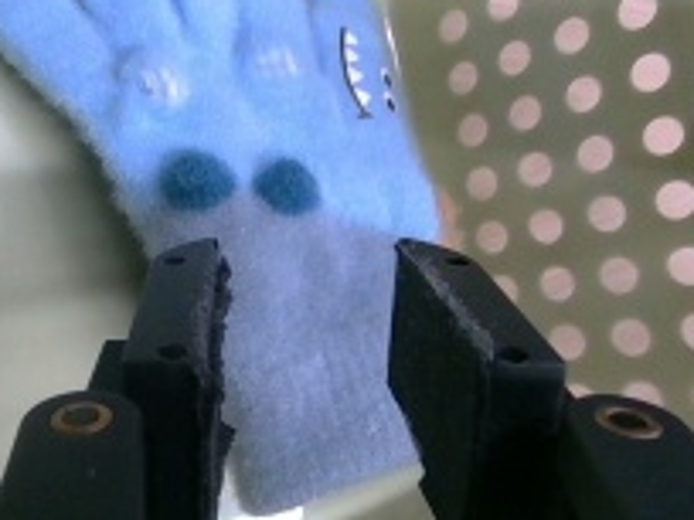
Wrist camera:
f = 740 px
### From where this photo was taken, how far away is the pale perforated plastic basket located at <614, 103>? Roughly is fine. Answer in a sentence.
The range from the camera to the pale perforated plastic basket located at <614, 103> is 7 inches.

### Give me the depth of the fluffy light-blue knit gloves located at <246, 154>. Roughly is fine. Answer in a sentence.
Looking through the camera, the fluffy light-blue knit gloves located at <246, 154> are about 6 inches away.

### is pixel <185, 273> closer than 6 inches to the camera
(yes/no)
yes

